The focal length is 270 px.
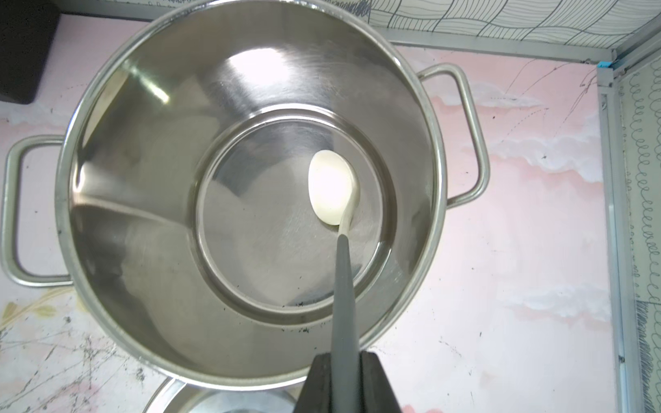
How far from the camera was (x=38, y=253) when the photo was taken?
0.358 metres

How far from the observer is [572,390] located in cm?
31.1

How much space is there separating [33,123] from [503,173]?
63.6cm

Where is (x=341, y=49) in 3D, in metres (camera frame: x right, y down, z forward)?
(0.010, -0.126, 0.238)

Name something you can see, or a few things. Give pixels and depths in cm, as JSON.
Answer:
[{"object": "shiny steel stockpot", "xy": [82, 236], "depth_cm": 19.2}]

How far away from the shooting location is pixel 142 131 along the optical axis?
248 mm

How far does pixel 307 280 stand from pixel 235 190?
143 millimetres

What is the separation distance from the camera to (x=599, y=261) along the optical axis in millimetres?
335

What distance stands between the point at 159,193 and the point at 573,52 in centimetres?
59.3

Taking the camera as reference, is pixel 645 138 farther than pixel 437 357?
Yes

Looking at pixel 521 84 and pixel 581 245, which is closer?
pixel 581 245

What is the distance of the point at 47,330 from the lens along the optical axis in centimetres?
34.1

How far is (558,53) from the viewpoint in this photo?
402 mm

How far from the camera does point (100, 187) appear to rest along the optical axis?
21.5 centimetres

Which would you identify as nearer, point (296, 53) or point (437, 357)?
point (296, 53)

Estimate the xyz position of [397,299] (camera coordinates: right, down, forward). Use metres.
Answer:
(0.044, 0.057, 0.176)

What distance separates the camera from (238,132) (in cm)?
36.3

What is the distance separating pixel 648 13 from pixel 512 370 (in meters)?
0.472
